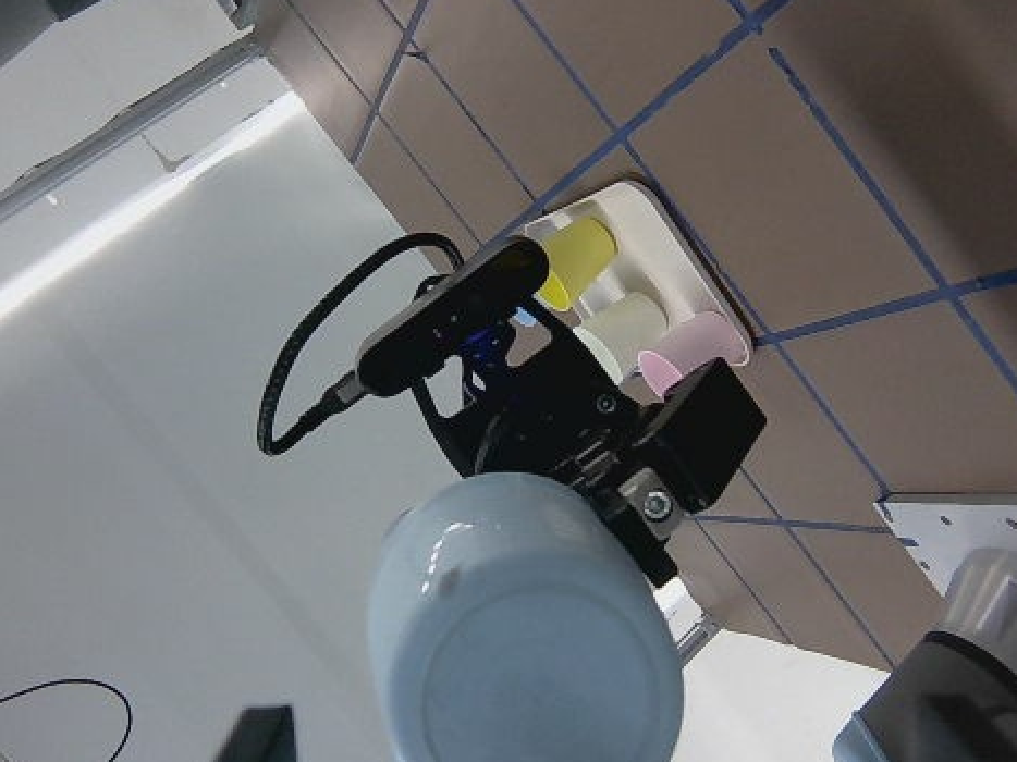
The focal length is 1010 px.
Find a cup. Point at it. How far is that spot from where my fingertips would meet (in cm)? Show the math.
Where the fingertips would meet: at (600, 726), depth: about 16.0 cm
Cup: at (706, 336), depth: about 98.1 cm
Forward = object depth - fingertip depth = 98.1 - 16.0 = 82.1 cm
Right of the fingertips: about 16.6 cm
Down from the fingertips: about -8.3 cm
Distance = sqrt(forward^2 + right^2 + down^2) = sqrt(82.1^2 + 16.6^2 + (-8.3)^2) = 84.2 cm
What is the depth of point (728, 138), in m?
0.815
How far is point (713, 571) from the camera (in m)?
1.522
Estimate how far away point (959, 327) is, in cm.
75.5
